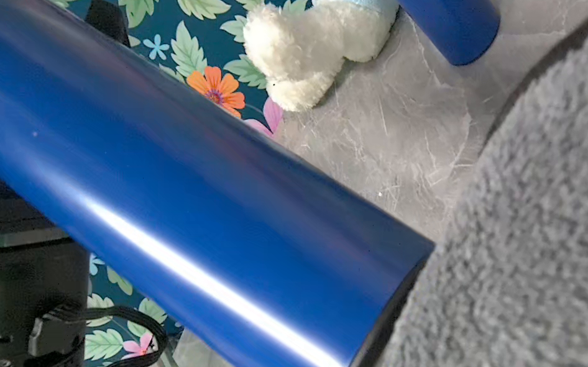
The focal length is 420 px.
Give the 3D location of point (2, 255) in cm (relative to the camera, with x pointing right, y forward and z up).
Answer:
(-10.7, 20.1, -2.9)

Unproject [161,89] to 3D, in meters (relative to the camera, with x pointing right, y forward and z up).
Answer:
(-0.038, 0.156, 0.027)

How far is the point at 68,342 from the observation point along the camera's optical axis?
236 mm

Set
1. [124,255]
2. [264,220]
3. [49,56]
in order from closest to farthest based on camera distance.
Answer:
[264,220], [124,255], [49,56]

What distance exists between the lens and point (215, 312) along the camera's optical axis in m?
0.119

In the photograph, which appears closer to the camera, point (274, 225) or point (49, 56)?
point (274, 225)

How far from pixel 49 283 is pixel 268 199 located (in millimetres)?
144

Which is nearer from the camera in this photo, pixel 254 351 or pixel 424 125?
pixel 254 351

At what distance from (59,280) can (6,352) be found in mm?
35

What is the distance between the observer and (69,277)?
0.738ft

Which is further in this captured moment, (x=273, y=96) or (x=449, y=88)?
(x=273, y=96)

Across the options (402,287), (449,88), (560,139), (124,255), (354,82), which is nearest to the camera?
(560,139)

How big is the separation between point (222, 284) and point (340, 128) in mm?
447

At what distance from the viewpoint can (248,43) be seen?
1.515 ft

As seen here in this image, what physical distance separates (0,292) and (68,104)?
0.328ft

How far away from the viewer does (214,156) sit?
0.439 feet

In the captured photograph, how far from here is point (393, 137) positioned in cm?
45.4

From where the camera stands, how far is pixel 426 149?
405 millimetres

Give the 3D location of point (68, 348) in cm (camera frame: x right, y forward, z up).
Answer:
(-10.5, 23.9, -7.8)

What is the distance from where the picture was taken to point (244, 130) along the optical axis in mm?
146

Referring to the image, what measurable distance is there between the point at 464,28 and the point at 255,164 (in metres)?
0.321

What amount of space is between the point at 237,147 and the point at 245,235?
0.030m

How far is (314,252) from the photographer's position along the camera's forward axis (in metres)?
0.108
